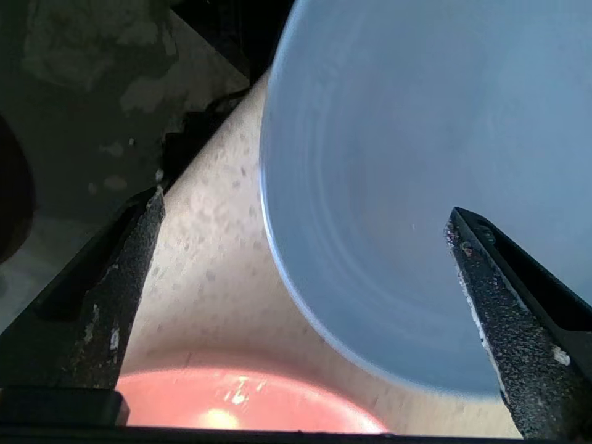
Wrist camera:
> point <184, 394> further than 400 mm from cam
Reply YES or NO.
NO
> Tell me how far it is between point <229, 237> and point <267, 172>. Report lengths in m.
0.032 m
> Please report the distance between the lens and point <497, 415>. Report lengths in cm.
22.1 cm
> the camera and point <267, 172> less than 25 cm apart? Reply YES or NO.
YES
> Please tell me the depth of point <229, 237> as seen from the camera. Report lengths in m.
0.158 m
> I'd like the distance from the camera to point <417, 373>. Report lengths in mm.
184 mm
